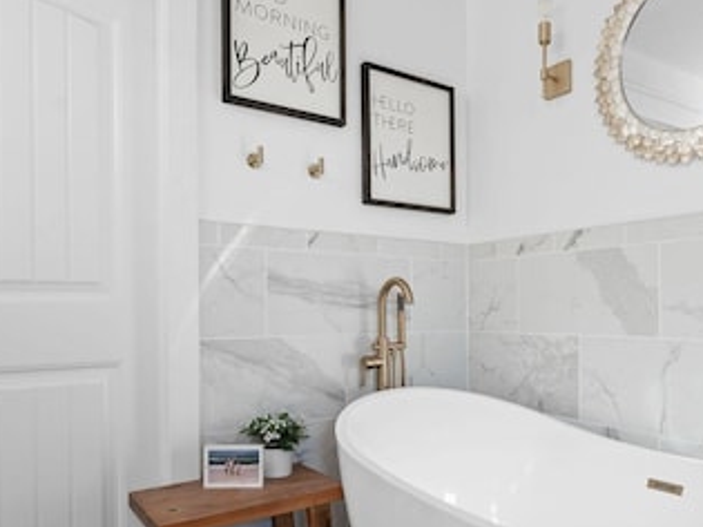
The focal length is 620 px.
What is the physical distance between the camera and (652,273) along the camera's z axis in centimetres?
168

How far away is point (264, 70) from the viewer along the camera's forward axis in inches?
78.2

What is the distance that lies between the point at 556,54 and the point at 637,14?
0.32 m

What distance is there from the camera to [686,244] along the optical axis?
159 cm

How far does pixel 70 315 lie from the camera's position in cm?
174

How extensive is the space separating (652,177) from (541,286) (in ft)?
1.71

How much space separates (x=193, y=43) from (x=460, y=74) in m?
1.03

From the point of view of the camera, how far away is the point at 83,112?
1792 mm

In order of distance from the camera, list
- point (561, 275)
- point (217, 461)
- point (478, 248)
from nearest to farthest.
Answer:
point (217, 461), point (561, 275), point (478, 248)

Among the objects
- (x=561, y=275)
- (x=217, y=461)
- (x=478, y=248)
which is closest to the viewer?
(x=217, y=461)

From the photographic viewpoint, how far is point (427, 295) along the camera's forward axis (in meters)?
2.27

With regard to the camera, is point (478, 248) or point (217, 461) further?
point (478, 248)

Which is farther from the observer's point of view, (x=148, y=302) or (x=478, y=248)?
(x=478, y=248)

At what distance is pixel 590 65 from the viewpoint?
6.33 feet

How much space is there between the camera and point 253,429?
70.0 inches

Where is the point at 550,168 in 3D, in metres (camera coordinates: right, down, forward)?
(0.68, -0.32, 2.06)

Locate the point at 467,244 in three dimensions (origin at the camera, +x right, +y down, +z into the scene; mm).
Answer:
(466, -69, 2396)

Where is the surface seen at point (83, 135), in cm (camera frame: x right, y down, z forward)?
(-68, -32, 179)

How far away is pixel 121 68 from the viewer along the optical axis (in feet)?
6.04

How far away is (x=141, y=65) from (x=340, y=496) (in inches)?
50.5

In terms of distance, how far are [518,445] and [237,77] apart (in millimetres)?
1369

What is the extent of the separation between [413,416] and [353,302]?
0.44m

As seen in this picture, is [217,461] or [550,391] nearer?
[217,461]
